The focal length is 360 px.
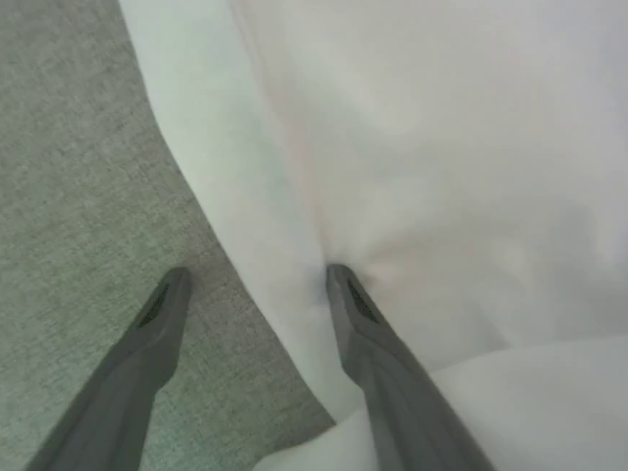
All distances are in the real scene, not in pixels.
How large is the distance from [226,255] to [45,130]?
6.5 cm

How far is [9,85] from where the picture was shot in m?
0.092

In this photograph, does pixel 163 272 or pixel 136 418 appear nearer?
pixel 136 418

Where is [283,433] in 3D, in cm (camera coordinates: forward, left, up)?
(10.8, 0.9, -6.0)

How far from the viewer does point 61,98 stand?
94 mm

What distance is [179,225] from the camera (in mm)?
98

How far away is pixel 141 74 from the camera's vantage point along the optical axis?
9.5cm

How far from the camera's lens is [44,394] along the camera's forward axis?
97 mm

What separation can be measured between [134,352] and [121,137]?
0.062 metres

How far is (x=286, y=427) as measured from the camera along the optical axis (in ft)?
0.353

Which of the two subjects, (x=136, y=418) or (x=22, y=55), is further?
(x=22, y=55)

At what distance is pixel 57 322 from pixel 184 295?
1.71 inches

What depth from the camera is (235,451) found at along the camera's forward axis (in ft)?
0.349

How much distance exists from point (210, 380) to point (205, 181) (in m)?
0.058

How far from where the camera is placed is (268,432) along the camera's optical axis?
4.22 inches

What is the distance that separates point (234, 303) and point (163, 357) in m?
0.028

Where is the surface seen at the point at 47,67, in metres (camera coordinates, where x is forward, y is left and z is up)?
(0.093, 0.078, 0.049)

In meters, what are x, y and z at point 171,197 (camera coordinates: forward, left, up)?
(0.097, 0.041, 0.011)

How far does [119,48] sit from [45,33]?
0.075 ft

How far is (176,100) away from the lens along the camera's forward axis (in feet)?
0.306
